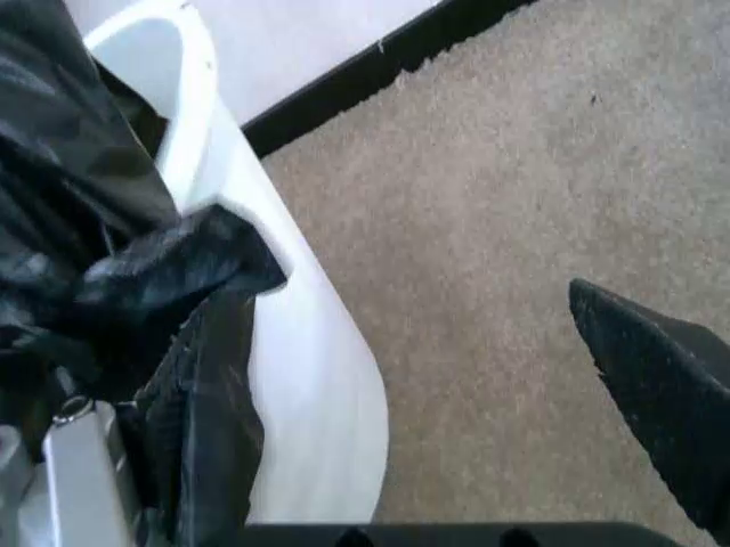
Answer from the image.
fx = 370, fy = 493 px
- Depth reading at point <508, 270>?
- 352 millimetres
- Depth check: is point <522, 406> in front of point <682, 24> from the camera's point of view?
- Yep
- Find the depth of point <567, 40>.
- 424 millimetres
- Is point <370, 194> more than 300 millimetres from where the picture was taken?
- Yep
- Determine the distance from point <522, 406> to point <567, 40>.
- 328 millimetres
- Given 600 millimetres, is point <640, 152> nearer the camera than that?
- Yep
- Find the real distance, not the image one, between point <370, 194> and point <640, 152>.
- 280 millimetres
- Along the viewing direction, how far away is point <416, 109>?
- 488 millimetres
